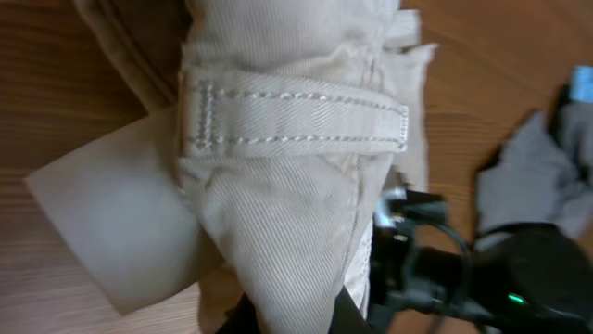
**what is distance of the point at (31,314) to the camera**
9.1 in

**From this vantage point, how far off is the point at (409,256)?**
10.2 in

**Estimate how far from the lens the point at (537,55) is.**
22.9 in

